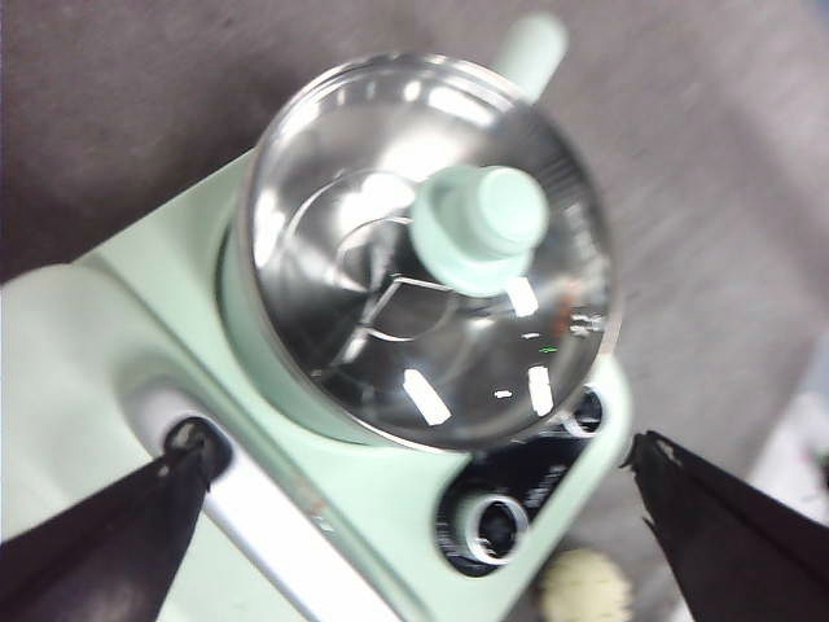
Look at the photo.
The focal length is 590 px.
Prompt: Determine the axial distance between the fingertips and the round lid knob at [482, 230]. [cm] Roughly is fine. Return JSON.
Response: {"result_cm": 8}

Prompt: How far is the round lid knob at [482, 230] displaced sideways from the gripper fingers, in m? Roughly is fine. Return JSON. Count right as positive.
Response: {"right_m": 0.02}

